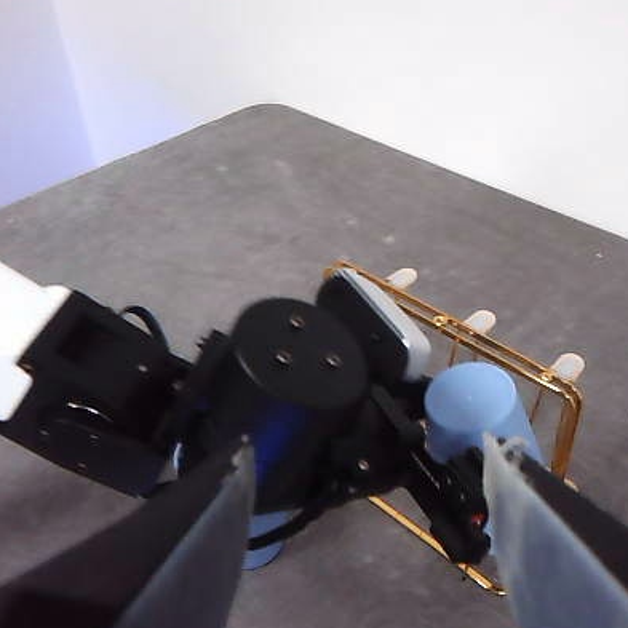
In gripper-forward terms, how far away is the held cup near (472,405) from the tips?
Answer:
18cm along the approach axis.
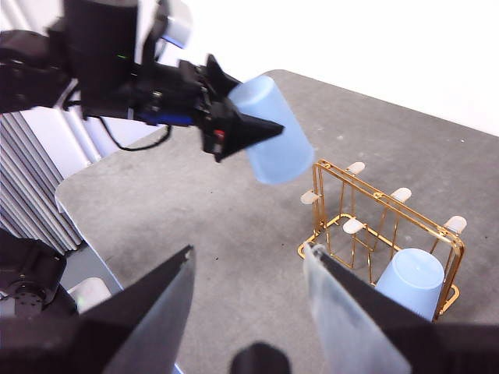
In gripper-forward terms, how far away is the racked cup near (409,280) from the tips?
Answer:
21cm along the approach axis.
